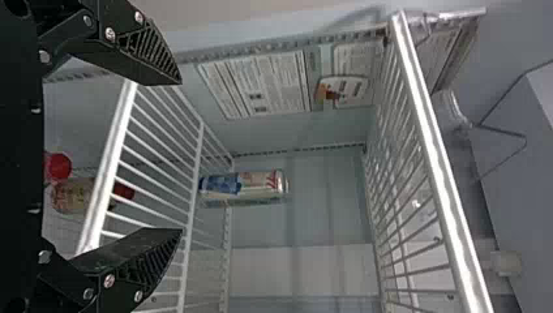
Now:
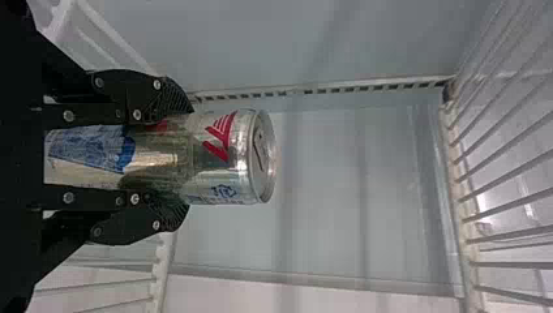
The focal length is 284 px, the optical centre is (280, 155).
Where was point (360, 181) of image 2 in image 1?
[327, 194]
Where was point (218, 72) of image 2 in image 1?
[253, 143]
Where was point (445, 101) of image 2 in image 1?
[364, 153]
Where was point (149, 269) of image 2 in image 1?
[221, 246]
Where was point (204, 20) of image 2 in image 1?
[252, 125]
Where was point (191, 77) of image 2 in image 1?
[238, 145]
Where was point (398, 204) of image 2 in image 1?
[346, 204]
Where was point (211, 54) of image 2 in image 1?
[252, 136]
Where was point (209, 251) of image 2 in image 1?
[250, 236]
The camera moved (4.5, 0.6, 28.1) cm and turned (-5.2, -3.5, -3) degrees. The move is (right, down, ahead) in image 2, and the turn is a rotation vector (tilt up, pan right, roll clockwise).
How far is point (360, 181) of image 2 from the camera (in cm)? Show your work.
Match in image 1: (327, 194)
Lens distortion: small
Corrected for the turn = (327, 194) rotated by (5.2, 3.5, 3) degrees = (343, 171)
Shift in x = 343 - 360 = -17 px
Pixels from centre = 343 - 280 = 63 px
Depth = (focal length × move right - pixels from centre × move ahead) / shift = (284 × 4.5 - 63 × 28.1) / (-17) = (1278 - 1770.3) / (-17) = -492.3 / (-17) = 29.0 cm
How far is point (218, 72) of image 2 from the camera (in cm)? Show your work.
Match in image 1: (253, 143)
Lens distortion: small
Corrected for the turn = (253, 143) rotated by (5.2, 3.5, 3) degrees = (272, 116)
Shift in x = 272 - 218 = 54 px
Pixels from centre = 272 - 280 = -8 px
Depth = (focal length × move right - pixels from centre × move ahead) / shift = (284 × 4.5 - (-8) × 28.1) / 54 = (1278 - (-224.8)) / 54 = 1502.8 / 54 = 27.8 cm
